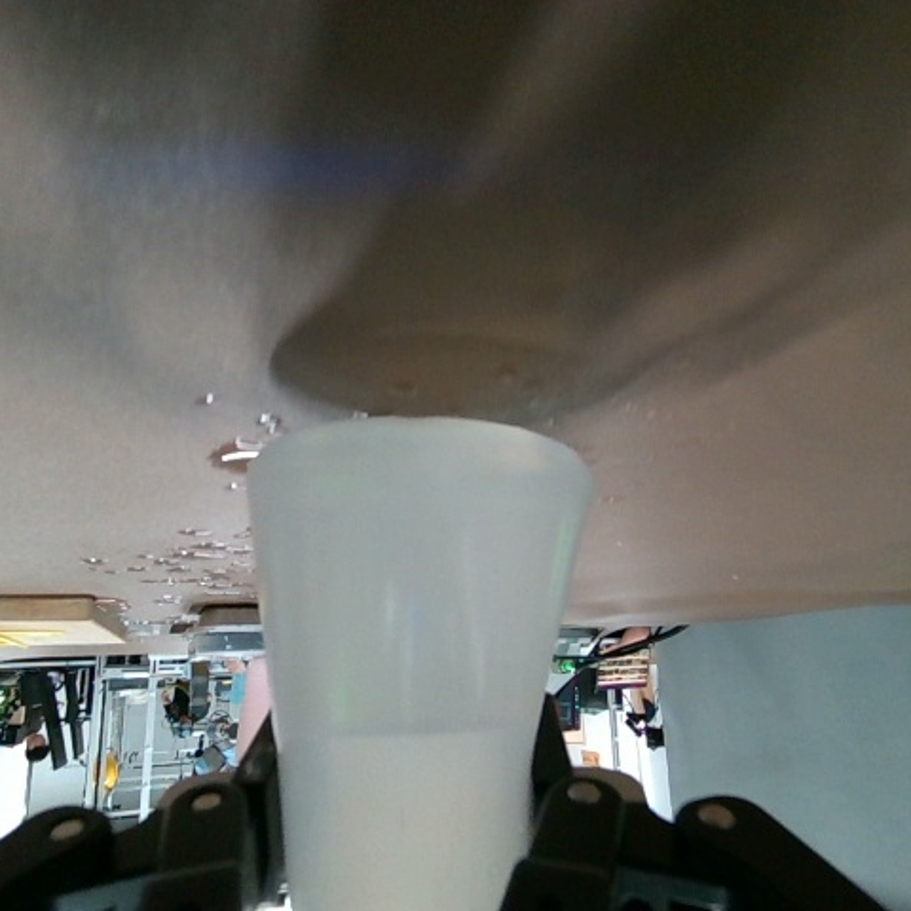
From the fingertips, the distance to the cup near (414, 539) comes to 6 cm.
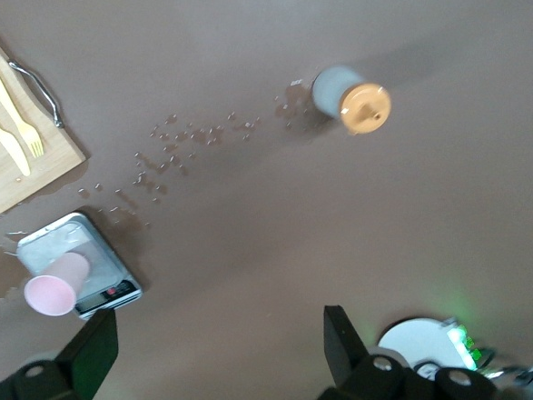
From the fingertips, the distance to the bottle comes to 30 cm.
